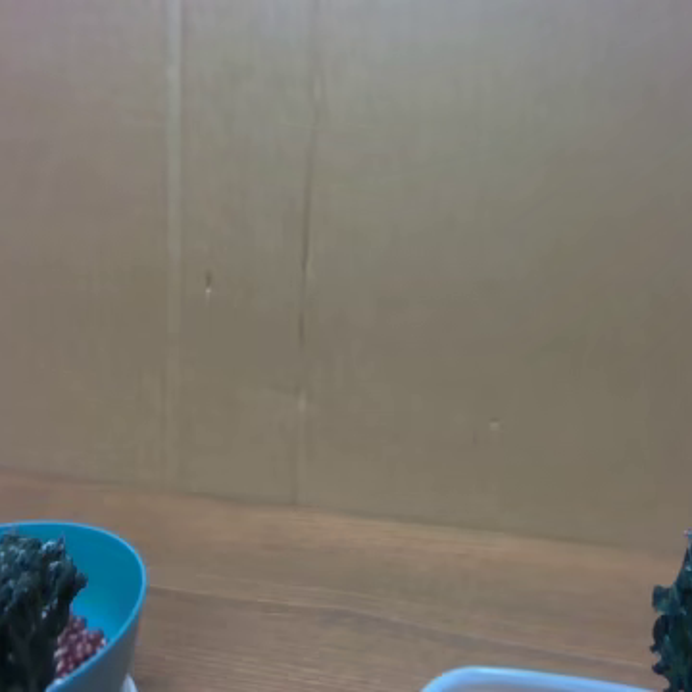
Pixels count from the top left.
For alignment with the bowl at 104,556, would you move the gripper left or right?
Hmm, left.
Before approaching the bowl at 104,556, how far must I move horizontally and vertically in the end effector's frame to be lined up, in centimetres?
It's 16.9 centimetres left and 20.8 centimetres down.
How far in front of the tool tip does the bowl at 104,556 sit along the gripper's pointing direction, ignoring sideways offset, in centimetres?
The bowl at 104,556 is 22.1 centimetres ahead.
